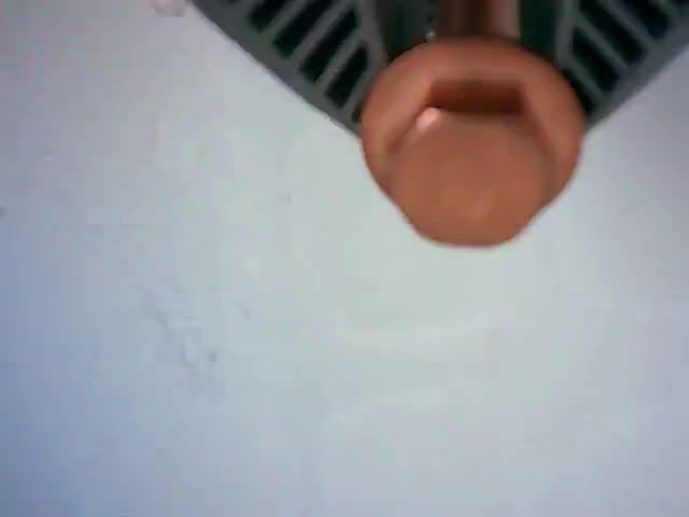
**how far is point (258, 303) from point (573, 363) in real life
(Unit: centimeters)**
~18.4 cm

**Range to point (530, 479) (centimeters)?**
~27.0 cm

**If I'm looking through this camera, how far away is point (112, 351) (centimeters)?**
~22.8 cm

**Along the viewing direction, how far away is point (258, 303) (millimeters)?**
~250 mm

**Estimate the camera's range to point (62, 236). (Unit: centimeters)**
~23.1 cm

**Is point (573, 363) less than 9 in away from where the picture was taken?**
no

